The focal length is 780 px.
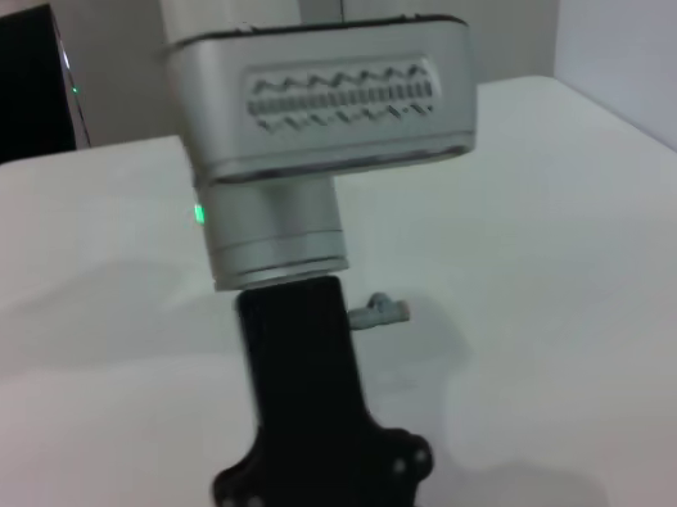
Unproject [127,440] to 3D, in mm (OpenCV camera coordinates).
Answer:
(-115, 103, 432)

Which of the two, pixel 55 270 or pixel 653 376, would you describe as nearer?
pixel 653 376

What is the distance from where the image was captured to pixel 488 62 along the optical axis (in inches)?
53.57

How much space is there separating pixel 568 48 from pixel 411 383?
0.483m

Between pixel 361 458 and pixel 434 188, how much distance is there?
15.30 inches

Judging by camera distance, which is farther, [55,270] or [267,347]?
[55,270]

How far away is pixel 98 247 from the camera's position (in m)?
0.605

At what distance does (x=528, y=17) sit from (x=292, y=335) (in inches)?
41.60

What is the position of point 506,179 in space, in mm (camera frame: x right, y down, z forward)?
(142, -63, 656)

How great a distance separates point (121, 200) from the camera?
0.665 meters

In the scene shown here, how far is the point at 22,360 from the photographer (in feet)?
1.628

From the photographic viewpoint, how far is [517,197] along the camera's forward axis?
63.0 centimetres

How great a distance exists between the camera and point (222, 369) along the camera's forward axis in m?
0.478

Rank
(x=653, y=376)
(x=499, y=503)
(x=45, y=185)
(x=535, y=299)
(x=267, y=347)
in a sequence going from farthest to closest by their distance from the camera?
1. (x=45, y=185)
2. (x=535, y=299)
3. (x=653, y=376)
4. (x=499, y=503)
5. (x=267, y=347)

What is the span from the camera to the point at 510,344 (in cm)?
47.9

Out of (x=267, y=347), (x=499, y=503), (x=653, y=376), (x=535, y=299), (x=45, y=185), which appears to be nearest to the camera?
(x=267, y=347)

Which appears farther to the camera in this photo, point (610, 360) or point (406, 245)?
point (406, 245)

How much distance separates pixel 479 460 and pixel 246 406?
0.445ft

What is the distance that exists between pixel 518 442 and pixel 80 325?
11.54 inches

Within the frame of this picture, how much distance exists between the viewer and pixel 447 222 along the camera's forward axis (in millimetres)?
605

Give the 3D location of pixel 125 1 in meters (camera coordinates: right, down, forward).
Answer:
(-0.527, -0.624, 1.952)

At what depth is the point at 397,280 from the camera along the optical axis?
546mm

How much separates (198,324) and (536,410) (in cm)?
22.3
